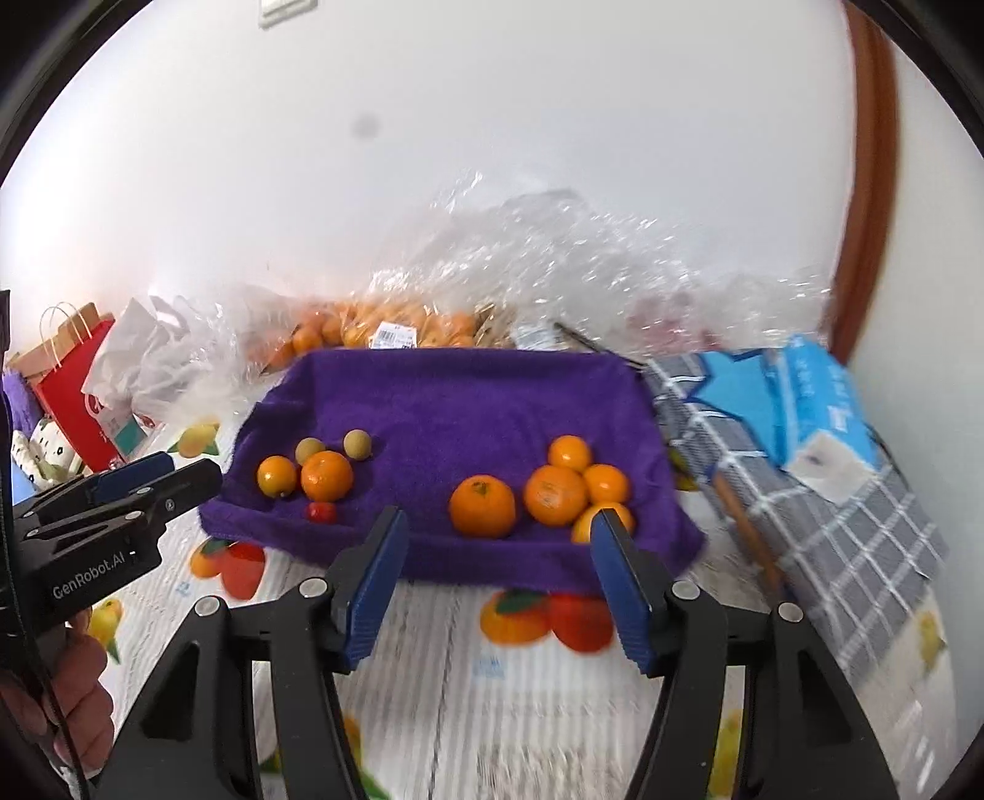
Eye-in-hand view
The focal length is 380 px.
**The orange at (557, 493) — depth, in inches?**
9.4 in.

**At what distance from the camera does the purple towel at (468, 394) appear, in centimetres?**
36.0 cm.

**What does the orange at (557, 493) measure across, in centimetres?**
4.2 cm.

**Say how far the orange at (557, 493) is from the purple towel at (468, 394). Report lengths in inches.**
6.2 in.

